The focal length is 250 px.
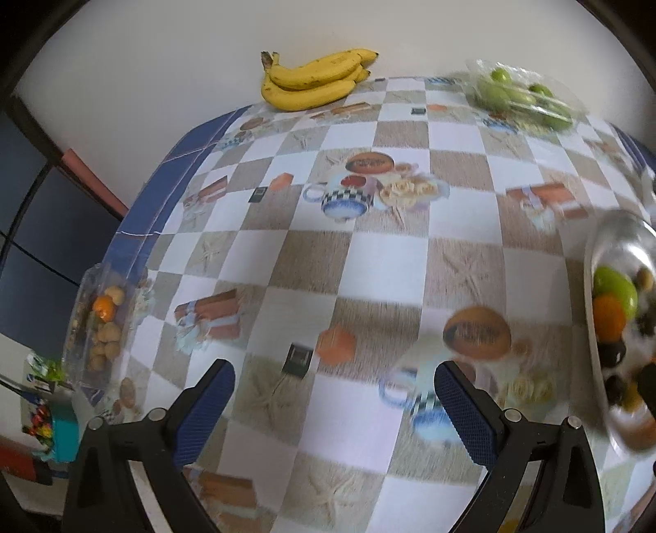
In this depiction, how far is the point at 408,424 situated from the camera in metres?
0.146

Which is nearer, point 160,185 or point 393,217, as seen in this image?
point 393,217

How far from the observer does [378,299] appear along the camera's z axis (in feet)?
0.621

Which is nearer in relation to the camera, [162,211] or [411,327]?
[411,327]

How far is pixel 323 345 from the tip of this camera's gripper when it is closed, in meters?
0.057

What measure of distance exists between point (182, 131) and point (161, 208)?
38.7 centimetres

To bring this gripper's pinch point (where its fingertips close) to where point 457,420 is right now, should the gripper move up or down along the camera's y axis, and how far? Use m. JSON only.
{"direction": "down", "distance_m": 0.018}

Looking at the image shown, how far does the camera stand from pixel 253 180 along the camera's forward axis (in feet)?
0.979

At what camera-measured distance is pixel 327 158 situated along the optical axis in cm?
27.3

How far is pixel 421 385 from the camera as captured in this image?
0.507 ft

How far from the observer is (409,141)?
0.250 metres

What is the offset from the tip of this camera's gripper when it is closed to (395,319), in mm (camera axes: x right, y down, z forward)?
(46, -12, 49)

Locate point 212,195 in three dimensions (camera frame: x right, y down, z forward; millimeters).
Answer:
(-174, -135, 319)

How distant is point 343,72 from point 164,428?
1.556 feet

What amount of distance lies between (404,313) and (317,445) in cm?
11.6

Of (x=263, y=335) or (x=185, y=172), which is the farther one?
(x=185, y=172)

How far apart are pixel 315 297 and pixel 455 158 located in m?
0.208

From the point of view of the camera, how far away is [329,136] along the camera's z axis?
0.293 metres

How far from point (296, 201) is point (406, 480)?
27.3cm

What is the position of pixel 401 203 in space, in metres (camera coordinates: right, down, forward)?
(0.064, -0.078, 0.218)

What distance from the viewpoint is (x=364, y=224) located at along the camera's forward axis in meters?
0.221

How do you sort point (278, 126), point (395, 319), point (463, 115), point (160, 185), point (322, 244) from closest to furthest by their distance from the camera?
1. point (395, 319)
2. point (322, 244)
3. point (463, 115)
4. point (278, 126)
5. point (160, 185)

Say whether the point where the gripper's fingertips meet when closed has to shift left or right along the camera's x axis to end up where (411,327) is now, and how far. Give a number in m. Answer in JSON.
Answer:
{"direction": "right", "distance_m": 0.057}

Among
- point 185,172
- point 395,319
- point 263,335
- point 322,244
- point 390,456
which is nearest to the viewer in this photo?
point 390,456

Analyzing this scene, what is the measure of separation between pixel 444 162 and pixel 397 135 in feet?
0.250

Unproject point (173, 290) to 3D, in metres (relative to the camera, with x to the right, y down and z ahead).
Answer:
(-0.194, 0.003, 0.265)

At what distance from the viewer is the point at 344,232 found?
22.3 cm
